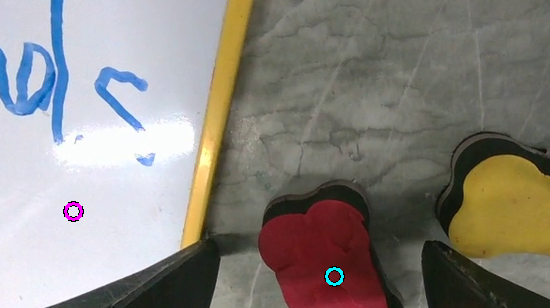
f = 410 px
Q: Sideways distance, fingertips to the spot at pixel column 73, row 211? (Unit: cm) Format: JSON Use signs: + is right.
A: {"right_cm": -8.4}
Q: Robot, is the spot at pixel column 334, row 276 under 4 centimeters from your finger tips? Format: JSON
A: {"answer": true}
